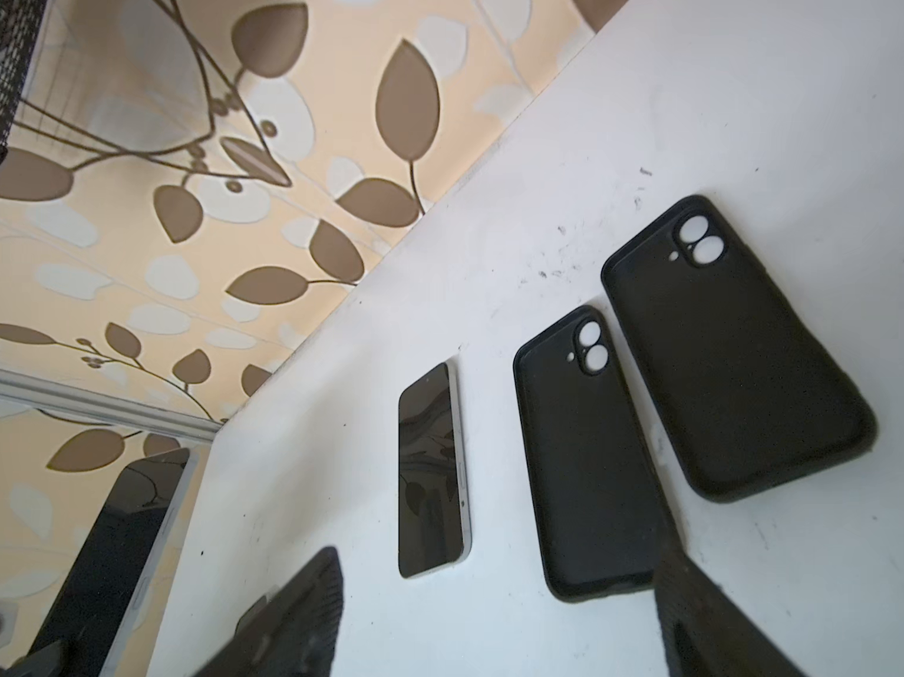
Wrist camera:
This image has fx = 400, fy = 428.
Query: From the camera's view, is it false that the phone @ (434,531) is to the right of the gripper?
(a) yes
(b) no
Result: a
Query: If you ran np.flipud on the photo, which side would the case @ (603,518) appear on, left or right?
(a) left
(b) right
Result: b
